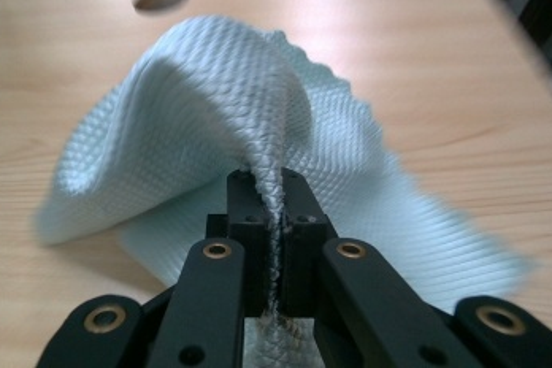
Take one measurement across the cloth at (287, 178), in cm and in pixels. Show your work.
Real size ≈ 18.8 cm
Edges: (90, 113), (517, 255)
Apparent size = √((517 - 90)² + (255 - 113)²) = 450 px
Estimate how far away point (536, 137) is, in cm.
18.4
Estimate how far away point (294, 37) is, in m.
0.263
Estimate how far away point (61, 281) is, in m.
0.163
